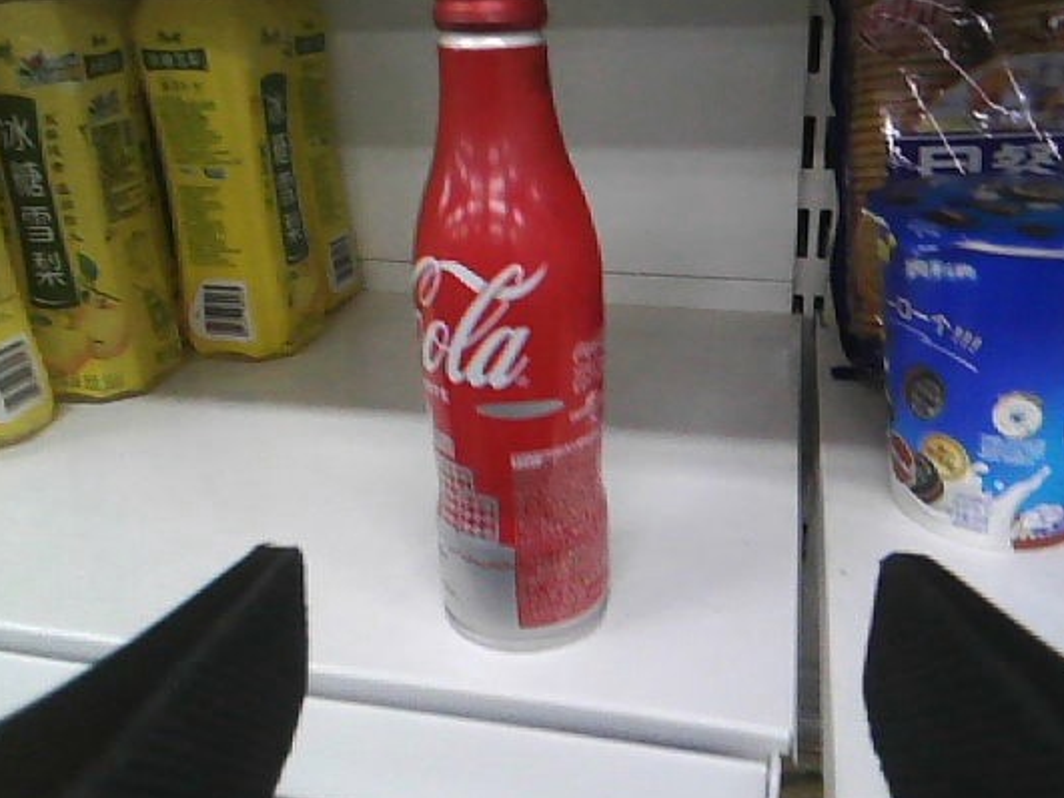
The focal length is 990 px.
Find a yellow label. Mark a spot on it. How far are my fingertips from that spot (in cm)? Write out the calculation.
Where the fingertips would meet: at (596, 624), depth ~ 12.0 cm
Yellow label: at (211, 43), depth ~ 45.1 cm
Ahead = object depth - fingertip depth = 45.1 - 12.0 = 33.1 cm
Right of the fingertips ~ -17.3 cm
Down from the fingertips ~ -18.1 cm
Straight-line distance = sqrt(ahead**2 + right**2 + down**2) = sqrt(33.1**2 + (-17.3)**2 + (-18.1)**2) = 41.5 cm
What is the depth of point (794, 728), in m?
0.263
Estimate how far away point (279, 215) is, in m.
0.498
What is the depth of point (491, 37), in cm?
23.4
